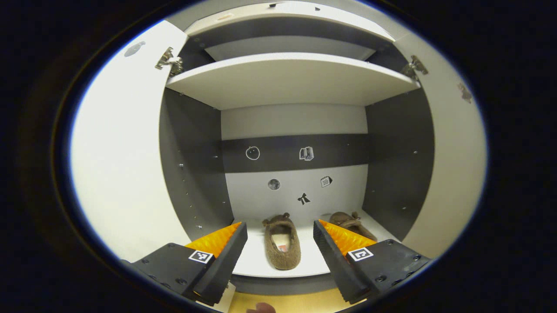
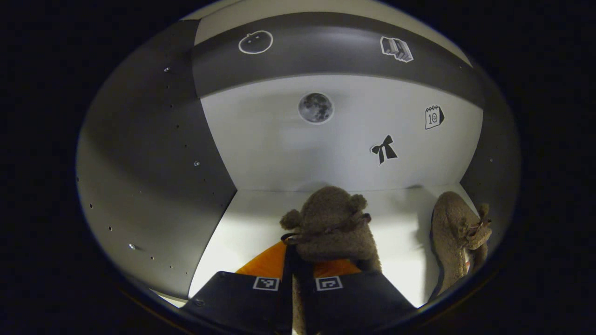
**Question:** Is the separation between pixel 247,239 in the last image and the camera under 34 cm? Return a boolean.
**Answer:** true

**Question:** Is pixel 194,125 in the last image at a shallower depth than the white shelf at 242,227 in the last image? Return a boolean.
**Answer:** true

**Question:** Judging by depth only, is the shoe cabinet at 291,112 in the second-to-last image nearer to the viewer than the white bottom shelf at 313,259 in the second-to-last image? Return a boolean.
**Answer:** false

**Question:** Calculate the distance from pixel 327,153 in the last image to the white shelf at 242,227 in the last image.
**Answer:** My estimate is 18.3 cm.

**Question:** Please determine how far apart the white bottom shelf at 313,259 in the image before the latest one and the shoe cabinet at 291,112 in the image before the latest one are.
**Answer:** 47.6 cm or so.

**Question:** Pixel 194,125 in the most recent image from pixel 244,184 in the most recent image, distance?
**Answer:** Straight line: 15.1 cm.

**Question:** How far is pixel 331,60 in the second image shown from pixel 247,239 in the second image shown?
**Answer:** approx 28.5 cm

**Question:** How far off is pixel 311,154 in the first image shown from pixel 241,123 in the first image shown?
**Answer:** Best guess: 24.9 cm.

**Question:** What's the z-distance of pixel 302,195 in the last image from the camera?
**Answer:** Roughly 25.6 cm.

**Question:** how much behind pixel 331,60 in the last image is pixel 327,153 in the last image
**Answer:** Around 8.3 cm deeper.

